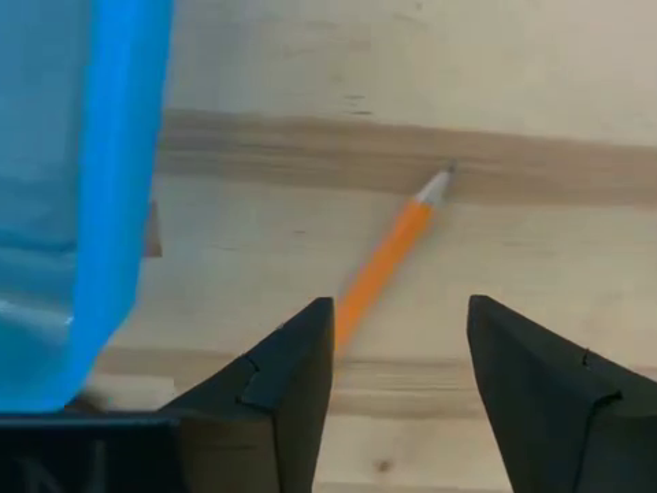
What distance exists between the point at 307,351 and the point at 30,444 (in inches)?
1.76

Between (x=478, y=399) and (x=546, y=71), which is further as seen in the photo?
(x=478, y=399)

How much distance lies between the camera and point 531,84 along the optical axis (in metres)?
0.112

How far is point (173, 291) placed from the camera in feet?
0.466

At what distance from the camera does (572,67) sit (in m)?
0.110

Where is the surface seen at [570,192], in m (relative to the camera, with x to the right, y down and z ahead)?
(0.069, -0.016, 0.122)

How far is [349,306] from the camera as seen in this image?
140 mm

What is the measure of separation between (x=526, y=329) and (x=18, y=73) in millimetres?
136

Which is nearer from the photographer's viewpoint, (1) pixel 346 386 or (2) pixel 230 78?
(2) pixel 230 78

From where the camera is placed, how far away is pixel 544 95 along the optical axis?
0.371 feet

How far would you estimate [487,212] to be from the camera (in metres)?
0.126

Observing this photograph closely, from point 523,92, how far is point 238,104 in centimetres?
7.5

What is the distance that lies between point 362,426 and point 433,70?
0.119 metres

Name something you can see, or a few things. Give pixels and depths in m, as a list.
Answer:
- orange pencil [389, 256]: 0.133 m

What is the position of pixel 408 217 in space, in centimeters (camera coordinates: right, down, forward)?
(2.3, -0.9, 12.8)

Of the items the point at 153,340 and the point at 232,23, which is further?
the point at 153,340

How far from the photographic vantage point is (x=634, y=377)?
0.208 feet

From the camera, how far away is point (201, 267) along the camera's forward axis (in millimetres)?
139
